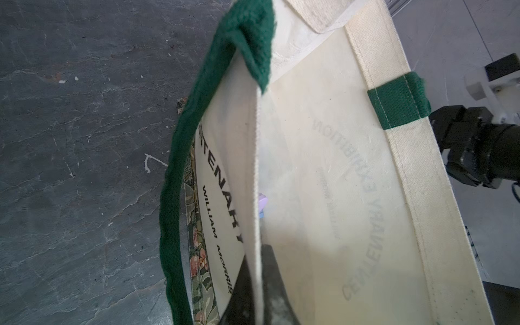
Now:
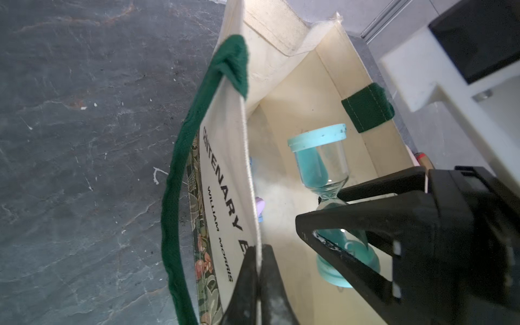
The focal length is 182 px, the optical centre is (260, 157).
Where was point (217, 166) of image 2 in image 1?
[216, 167]
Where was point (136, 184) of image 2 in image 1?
[125, 171]
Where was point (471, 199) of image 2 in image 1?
moved
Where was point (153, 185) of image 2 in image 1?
[144, 174]
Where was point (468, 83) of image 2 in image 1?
moved
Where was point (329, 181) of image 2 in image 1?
moved
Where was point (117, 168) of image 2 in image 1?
[103, 153]
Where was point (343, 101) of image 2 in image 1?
[369, 92]
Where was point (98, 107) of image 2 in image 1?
[79, 81]
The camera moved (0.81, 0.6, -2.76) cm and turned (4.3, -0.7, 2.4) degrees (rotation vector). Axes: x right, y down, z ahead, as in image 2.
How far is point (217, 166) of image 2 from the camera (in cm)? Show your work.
In image 1: (216, 167)
Lens distortion: small
Corrected for the turn = (216, 167) rotated by (-4.3, 0.7, -2.4) degrees = (219, 183)
Disparity in y = 183 - 166 = 17 px
Pixels from centre = 183 - 157 = 26 px
Depth = (focal length × move down - pixels from centre × move ahead) / disparity = (182 × 0.6 - 26 × (-2.76)) / 17 = (109.2 - (-71.76)) / 17 = 180.96 / 17 = 10.6 cm
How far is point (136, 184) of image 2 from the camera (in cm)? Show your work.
In image 1: (125, 171)
Lens distortion: small
Corrected for the turn = (125, 171) rotated by (-4.3, 0.7, -2.4) degrees = (128, 190)
Disparity in x = 128 - 136 = -8 px, too small to triangulate
Estimated depth ≈ 25.8 cm
